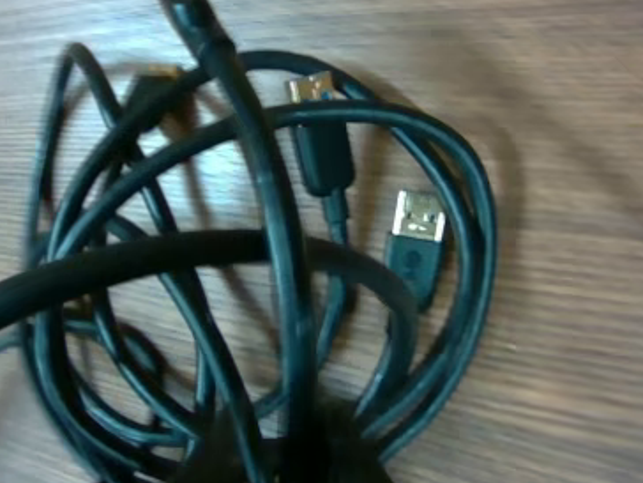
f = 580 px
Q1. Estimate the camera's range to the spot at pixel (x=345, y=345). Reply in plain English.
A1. Around 175 mm.

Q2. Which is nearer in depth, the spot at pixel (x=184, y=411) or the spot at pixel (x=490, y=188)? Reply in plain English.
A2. It's the spot at pixel (x=490, y=188).

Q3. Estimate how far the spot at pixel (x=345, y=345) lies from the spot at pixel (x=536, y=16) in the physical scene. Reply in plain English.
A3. Best guess: 105 mm.

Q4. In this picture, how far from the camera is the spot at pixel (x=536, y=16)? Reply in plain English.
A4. Close to 149 mm.

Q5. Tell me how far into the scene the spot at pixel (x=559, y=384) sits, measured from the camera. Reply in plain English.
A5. It's 153 mm away.

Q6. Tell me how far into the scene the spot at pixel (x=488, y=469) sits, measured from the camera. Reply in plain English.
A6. Its depth is about 162 mm.

